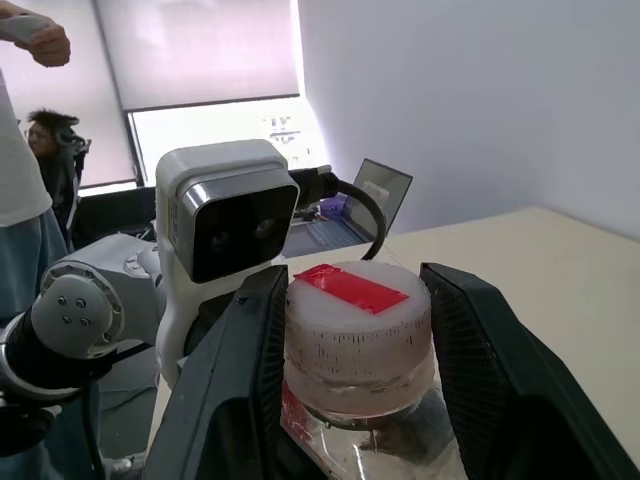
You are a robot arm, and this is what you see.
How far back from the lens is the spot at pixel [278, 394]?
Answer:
8 cm
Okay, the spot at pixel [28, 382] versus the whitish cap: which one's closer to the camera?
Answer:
the whitish cap
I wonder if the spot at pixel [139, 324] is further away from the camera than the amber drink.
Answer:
no amber drink visible
